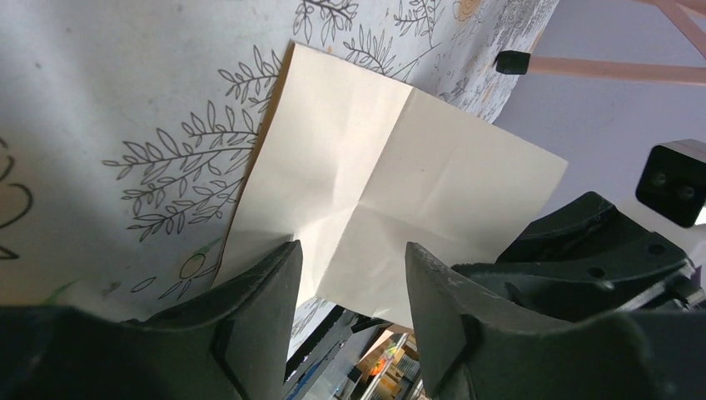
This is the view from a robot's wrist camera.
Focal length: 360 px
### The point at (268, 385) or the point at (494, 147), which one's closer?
The point at (268, 385)

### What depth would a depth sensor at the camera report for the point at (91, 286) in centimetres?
7.4 cm

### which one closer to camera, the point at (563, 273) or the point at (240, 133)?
The point at (240, 133)

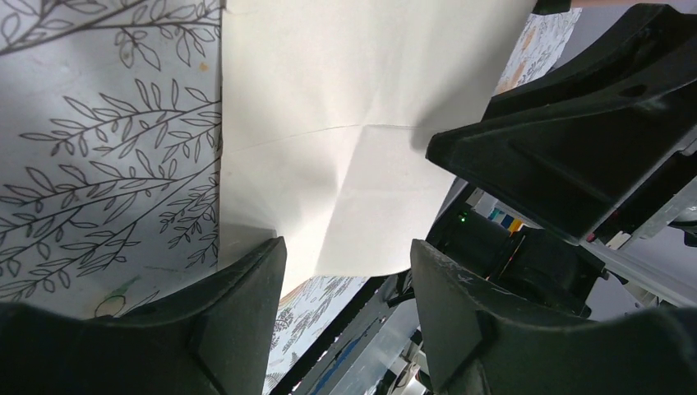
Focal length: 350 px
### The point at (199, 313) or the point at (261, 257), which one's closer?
The point at (199, 313)

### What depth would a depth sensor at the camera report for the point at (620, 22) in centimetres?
16.8 cm

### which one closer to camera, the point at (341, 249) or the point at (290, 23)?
The point at (290, 23)

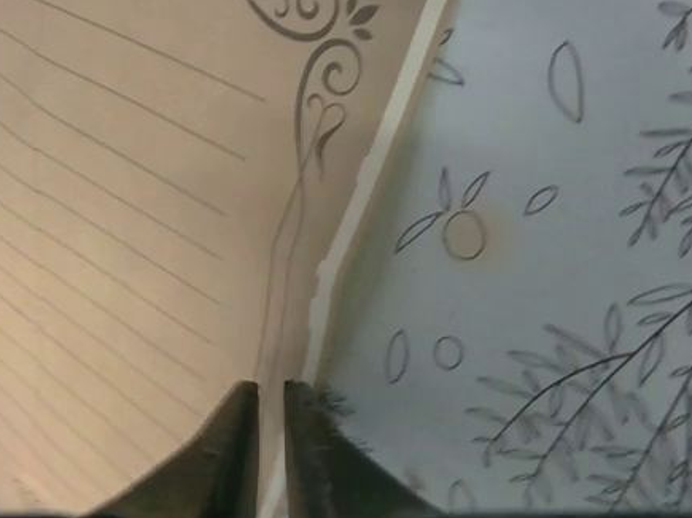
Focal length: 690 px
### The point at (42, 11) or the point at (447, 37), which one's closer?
The point at (447, 37)

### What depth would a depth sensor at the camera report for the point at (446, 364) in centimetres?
13.0 cm

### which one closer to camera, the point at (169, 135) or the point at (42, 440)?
The point at (169, 135)

